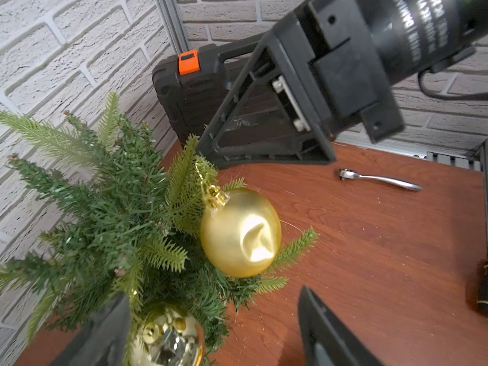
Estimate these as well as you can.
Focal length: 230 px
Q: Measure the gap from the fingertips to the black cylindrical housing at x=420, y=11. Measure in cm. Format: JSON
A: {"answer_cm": 14.5}
